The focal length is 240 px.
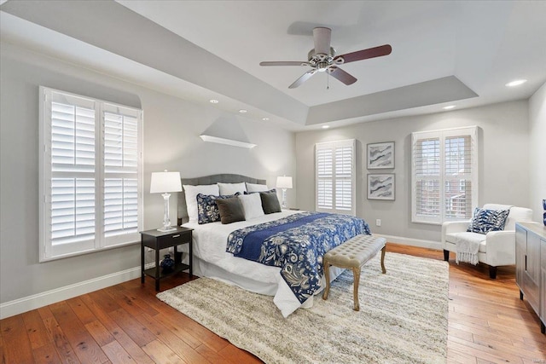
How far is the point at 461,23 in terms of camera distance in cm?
241

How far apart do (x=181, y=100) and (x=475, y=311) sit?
15.0 ft

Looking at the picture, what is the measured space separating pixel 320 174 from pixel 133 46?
4.55 metres

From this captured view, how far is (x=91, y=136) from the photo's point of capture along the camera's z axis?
111 inches

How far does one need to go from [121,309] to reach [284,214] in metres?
2.58

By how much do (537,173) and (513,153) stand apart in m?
0.58

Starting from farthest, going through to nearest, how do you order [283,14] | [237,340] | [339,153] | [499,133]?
[339,153], [499,133], [283,14], [237,340]

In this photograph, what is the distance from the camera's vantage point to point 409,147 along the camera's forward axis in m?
4.89

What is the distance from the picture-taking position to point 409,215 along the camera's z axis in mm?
4895

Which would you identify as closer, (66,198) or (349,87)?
(66,198)

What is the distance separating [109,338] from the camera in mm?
2051

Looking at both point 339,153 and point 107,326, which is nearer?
point 107,326

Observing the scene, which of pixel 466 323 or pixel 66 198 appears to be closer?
pixel 466 323

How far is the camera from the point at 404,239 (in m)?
4.92

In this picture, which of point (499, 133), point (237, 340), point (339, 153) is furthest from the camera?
point (339, 153)

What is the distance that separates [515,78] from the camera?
309 centimetres

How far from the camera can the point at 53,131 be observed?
2.55 meters

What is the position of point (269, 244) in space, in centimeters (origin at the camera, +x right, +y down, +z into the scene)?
(-4, 67, 259)

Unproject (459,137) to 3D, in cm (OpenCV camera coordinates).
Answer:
(338, -80, 437)

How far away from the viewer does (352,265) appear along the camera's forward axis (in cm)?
245

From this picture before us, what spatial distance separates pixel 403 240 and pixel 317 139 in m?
2.99

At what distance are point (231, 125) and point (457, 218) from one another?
453cm

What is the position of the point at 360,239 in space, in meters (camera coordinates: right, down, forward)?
(1.17, 0.76, 3.23)
